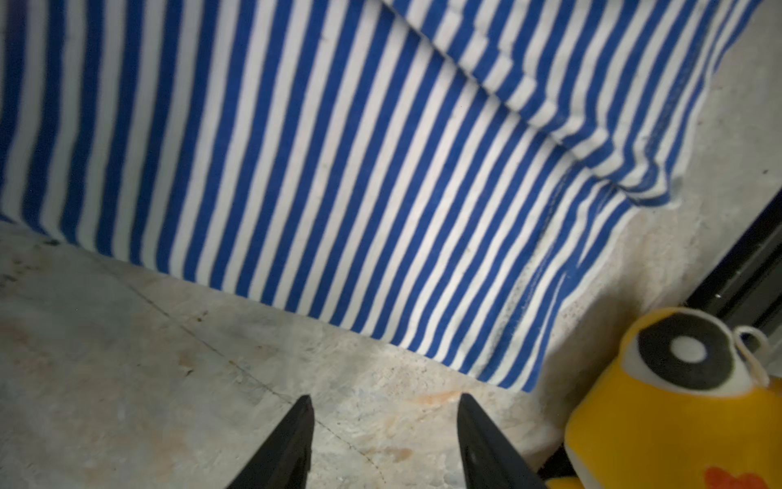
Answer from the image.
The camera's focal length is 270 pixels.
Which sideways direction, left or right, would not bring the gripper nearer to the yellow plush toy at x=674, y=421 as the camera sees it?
left

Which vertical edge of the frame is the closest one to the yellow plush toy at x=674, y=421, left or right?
right

